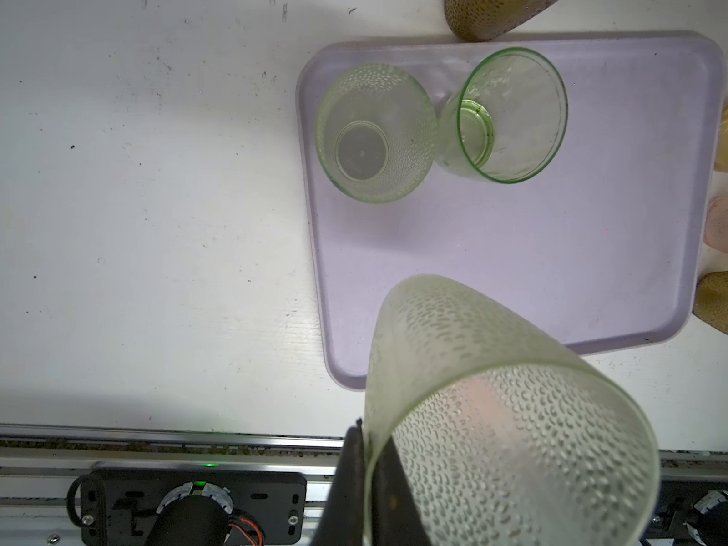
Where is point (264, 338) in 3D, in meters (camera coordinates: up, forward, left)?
(-0.056, 0.282, 0.090)

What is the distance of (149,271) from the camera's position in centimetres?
25.7

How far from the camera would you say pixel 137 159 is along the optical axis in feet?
0.780

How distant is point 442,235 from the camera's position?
27.8 centimetres

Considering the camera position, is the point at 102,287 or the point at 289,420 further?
the point at 289,420

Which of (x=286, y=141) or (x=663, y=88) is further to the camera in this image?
(x=663, y=88)

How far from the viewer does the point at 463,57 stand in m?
0.245

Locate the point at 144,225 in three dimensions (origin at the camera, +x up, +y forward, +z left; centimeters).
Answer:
(3.6, 24.9, 17.7)

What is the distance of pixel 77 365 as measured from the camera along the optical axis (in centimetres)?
26.7

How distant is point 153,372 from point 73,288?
0.294 ft

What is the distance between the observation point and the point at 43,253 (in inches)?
9.62

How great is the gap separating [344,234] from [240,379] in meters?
0.159

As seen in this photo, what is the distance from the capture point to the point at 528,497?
11.0cm

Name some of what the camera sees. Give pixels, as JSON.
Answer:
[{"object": "brighter green glass", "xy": [503, 116]}, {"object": "pale green glass", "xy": [375, 134]}]

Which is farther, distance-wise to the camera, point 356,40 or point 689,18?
point 689,18

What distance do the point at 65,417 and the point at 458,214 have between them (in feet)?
1.270

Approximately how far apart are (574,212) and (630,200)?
0.192ft

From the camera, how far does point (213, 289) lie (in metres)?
0.266
